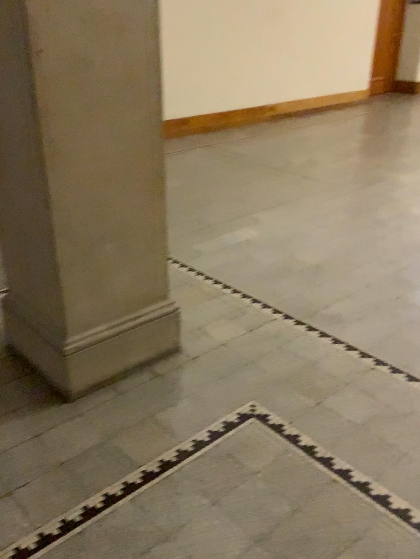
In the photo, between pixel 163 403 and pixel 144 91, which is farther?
pixel 163 403

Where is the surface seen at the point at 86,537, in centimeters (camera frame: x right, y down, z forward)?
(-38, 81, 172)

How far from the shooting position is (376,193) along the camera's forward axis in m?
4.87

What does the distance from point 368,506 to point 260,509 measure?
36 cm

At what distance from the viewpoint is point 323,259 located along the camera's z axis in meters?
3.67

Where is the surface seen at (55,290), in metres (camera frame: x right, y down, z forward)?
(-0.61, 0.04, 2.21)

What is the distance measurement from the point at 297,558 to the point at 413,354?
4.34ft

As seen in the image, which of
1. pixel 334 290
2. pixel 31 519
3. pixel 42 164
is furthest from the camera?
pixel 334 290

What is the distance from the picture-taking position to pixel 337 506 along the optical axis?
1.84 m

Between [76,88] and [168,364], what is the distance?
1.27 meters

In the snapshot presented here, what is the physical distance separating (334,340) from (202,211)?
1.99 metres

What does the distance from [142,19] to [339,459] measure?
5.65 feet

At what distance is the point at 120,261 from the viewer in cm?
231

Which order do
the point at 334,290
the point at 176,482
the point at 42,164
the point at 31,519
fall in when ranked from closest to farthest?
1. the point at 31,519
2. the point at 176,482
3. the point at 42,164
4. the point at 334,290

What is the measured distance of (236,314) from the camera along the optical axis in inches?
118

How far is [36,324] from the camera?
252cm

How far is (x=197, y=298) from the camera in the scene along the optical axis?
10.4ft

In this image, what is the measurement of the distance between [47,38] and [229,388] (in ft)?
4.99

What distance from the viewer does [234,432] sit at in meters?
2.18

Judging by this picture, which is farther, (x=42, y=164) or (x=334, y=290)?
(x=334, y=290)

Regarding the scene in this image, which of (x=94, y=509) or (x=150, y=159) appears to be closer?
(x=94, y=509)

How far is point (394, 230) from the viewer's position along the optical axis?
415cm

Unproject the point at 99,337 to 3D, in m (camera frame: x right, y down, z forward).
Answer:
(-0.46, 0.25, 2.35)
